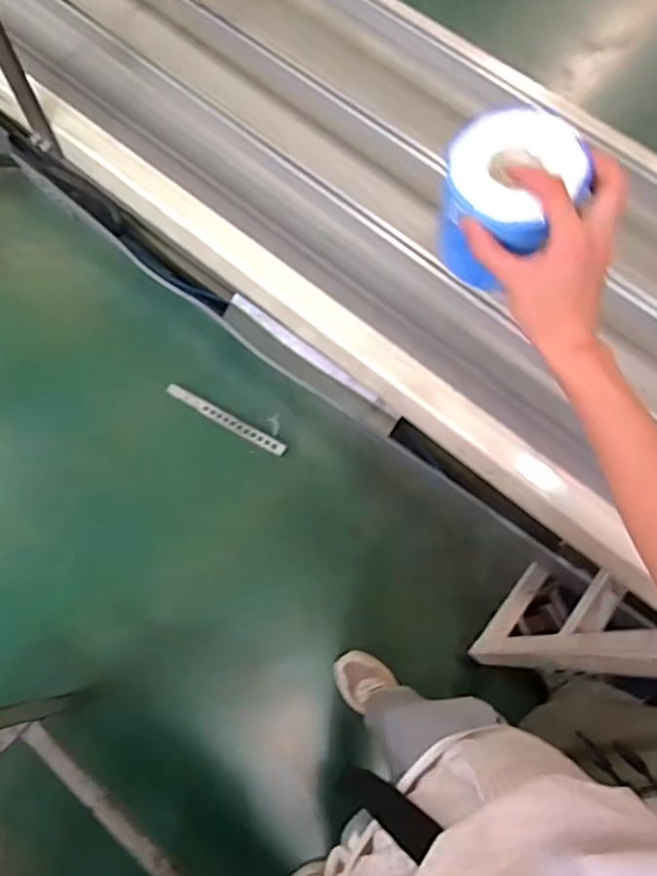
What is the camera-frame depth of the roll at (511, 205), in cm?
49.7
